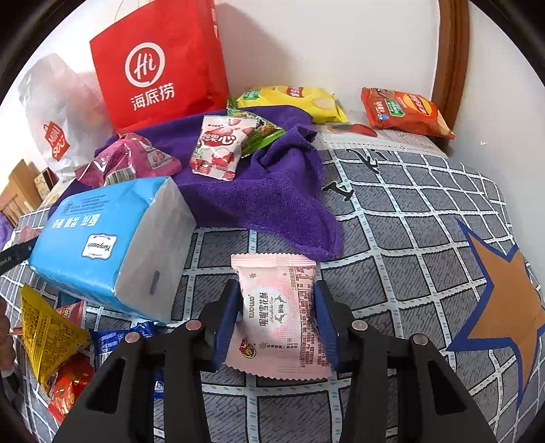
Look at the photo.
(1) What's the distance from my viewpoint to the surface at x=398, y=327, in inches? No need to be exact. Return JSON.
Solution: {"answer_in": 4}
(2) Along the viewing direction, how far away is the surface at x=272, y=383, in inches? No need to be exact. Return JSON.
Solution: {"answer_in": 4}
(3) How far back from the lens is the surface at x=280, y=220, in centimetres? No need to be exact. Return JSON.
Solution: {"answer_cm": 14}
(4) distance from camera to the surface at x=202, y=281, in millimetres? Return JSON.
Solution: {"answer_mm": 133}
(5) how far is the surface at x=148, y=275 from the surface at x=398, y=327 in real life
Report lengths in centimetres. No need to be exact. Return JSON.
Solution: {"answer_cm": 15}
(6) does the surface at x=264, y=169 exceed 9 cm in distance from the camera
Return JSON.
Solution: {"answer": true}
